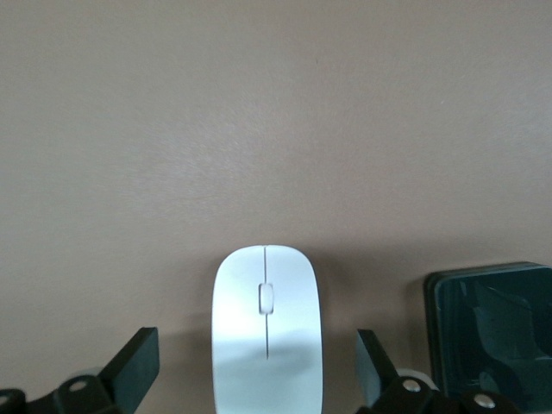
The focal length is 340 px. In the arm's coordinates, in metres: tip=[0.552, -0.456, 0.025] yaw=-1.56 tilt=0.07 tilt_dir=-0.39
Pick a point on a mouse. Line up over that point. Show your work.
Mouse: at (267, 331)
Spot straight below the gripper: (258, 333)
Error right in the picture ≈ 0.005 m
Error up in the picture ≈ 0.000 m
Picture right, in the arm's axes = (cos(yaw), sin(yaw)) = (cos(-1.56), sin(-1.56)) = (0.011, -1.000)
Picture up, in the arm's axes = (-sin(yaw), cos(yaw)) = (1.000, 0.011)
Move = error right × picture right + error up × picture up = 0.005 × (0.011, -1.000) + 0.000 × (1.000, 0.011) = (0.000, -0.005) m
New position = tip + move = (0.552, -0.456) + (0.000, -0.005) = (0.552, -0.461) m
Distance to move = √(0.000² + (-0.005)²) = 0.005 m
Lined up before the move (within 0.02 m)? 0.005 < 0.02, so yes
